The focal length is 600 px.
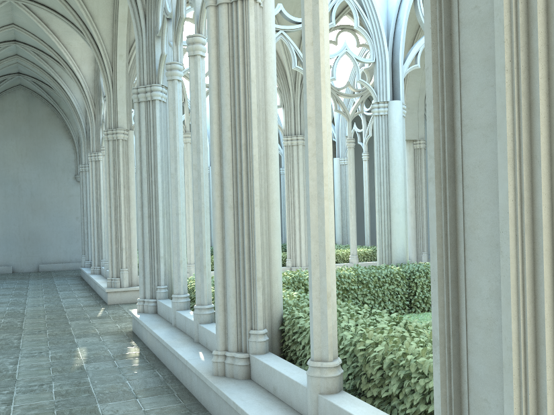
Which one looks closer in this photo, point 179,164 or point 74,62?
point 179,164

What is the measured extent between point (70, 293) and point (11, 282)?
17.2 feet

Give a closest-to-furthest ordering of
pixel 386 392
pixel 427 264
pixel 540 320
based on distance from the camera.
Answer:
pixel 540 320, pixel 386 392, pixel 427 264

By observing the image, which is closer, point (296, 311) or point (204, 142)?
point (296, 311)

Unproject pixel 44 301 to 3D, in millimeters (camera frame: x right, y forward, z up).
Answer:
(-5722, 14846, -2317)

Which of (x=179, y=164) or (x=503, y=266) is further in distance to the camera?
(x=179, y=164)

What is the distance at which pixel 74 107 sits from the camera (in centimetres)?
2160

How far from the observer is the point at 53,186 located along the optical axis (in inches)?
1010

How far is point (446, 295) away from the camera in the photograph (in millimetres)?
2393

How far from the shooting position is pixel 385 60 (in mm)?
11555

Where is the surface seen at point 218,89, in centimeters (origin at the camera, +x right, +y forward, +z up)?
(-54, 564, 110)

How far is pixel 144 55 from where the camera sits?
9.91 m

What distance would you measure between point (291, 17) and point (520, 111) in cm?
947

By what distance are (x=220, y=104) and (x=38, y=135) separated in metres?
22.1

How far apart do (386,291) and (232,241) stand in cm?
546

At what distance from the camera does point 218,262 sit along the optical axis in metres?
5.59

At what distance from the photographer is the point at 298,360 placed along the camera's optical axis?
5397mm

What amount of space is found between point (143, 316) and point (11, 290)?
1015cm

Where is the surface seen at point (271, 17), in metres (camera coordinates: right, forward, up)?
(-0.05, 5.80, 1.83)

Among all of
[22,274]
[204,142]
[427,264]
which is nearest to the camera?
[204,142]

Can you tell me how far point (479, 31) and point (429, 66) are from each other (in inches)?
9.5

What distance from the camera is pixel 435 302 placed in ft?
7.92

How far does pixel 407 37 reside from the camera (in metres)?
16.5
